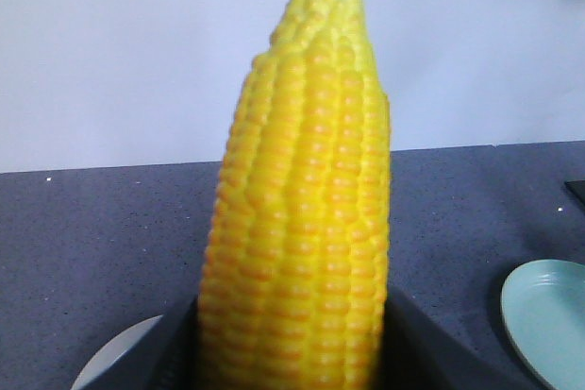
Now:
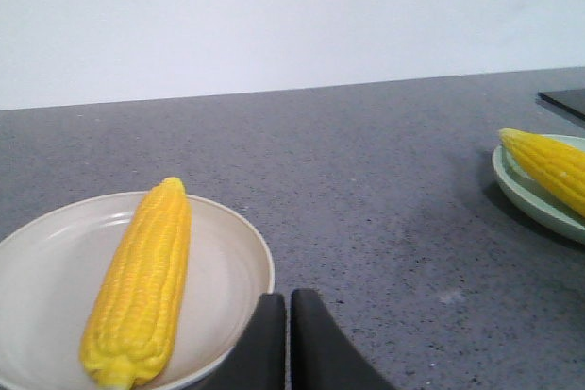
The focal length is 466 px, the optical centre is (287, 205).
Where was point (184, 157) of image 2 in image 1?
hidden
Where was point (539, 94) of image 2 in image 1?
[564, 182]
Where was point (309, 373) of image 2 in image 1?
on the gripper
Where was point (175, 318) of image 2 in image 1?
out of view
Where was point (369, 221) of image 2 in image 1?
hidden
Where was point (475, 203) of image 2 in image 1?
[475, 333]
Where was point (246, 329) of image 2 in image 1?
on the gripper
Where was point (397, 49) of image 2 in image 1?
[436, 122]
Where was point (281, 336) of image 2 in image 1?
on the gripper
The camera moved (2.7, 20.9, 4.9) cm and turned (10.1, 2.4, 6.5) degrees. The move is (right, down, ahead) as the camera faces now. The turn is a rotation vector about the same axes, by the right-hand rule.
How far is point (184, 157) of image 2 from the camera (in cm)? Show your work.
Same point in image 1: hidden, so can't triangulate
Depth by eye ≈ 49.1 cm
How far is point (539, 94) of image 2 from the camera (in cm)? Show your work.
Same point in image 1: (564, 182)
Lens distortion: small
Corrected for the turn = (564, 182) rotated by (-10.1, -2.4, -6.5) degrees = (539, 234)
Disparity in y = 234 − 94 = 140 px
Pixels from centre = 234 − 205 = 29 px
Depth = (focal length × move down − pixels from centre × move ahead) ÷ disparity = (466 × 20.9 − 29 × 4.9) ÷ 140 = (9739.4 − 142.1) ÷ 140 = 9597.3 ÷ 140 = 68.6 cm
